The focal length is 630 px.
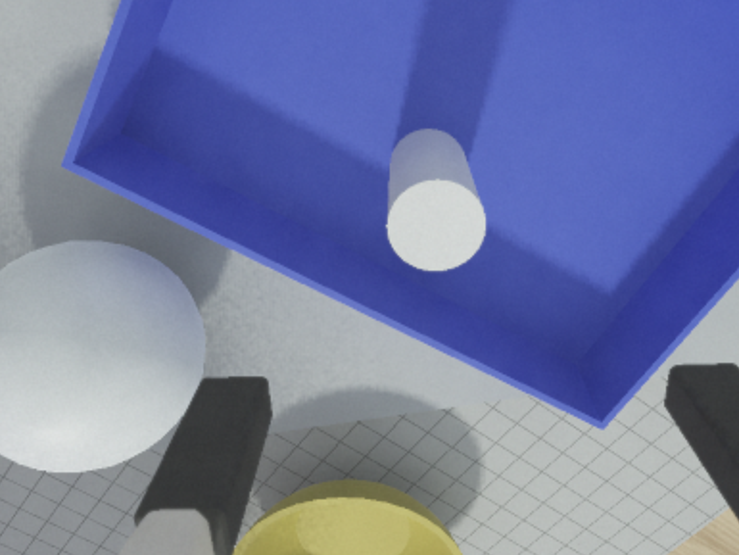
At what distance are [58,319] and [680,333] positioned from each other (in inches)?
6.68

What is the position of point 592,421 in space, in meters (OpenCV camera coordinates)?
(0.070, 0.045, 0.196)

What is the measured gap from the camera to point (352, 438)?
249mm

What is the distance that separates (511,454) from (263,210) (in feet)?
0.45

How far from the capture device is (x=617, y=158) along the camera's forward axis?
0.615ft

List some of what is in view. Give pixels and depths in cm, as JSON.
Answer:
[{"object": "ball", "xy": [77, 356], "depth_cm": 16.0}, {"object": "tray", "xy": [500, 41], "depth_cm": 17.3}, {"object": "cylinder", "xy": [432, 202], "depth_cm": 14.6}]

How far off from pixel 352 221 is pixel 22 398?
10.1 cm

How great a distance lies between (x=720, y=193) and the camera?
190 mm

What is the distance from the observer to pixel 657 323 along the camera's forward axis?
7.53 inches

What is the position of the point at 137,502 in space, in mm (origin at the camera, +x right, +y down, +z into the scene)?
(-96, 92, 269)

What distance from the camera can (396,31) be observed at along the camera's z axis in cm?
17.3

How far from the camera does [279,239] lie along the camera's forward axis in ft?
0.61

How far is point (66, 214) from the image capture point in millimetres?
207

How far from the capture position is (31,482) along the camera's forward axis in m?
0.27

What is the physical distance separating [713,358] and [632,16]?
0.13m
